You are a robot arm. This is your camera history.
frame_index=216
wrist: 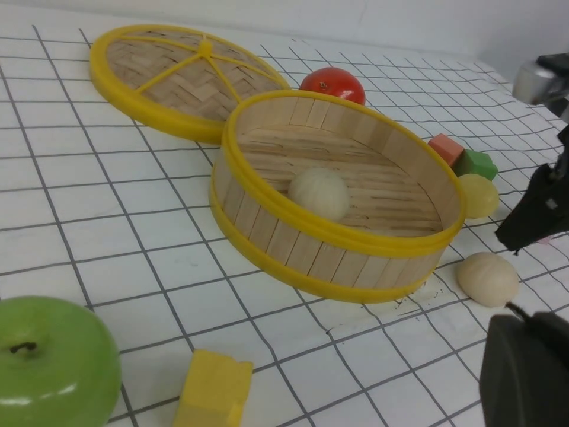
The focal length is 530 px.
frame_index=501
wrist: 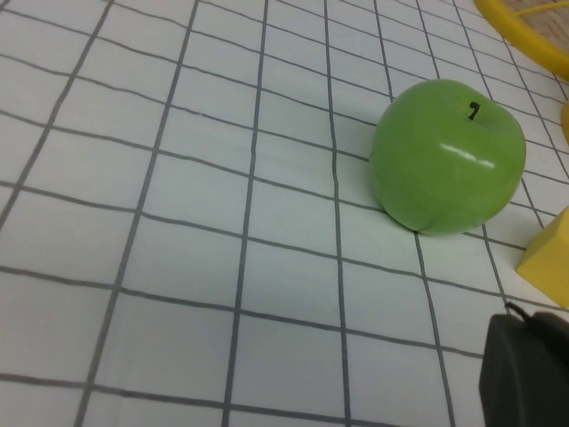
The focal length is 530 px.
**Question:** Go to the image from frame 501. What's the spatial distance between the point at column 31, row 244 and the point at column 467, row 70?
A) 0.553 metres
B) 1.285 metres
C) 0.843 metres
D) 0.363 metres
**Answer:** D

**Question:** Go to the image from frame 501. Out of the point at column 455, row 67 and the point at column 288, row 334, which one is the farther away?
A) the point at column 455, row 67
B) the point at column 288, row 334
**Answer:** A

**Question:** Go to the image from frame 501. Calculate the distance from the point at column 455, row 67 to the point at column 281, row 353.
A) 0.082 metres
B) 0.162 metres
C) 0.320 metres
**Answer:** C

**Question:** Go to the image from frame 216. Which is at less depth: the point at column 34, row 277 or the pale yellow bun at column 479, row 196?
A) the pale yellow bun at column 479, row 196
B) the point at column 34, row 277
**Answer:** B

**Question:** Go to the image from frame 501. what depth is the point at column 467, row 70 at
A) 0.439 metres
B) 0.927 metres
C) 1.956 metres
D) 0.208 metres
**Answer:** A

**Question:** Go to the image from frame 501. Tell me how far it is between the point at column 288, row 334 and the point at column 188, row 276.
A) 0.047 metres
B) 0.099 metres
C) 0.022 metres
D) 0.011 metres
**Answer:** A

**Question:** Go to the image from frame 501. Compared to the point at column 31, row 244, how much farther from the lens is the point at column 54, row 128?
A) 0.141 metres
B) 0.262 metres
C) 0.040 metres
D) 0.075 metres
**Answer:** C

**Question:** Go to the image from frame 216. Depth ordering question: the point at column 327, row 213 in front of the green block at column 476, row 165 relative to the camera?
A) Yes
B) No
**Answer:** A

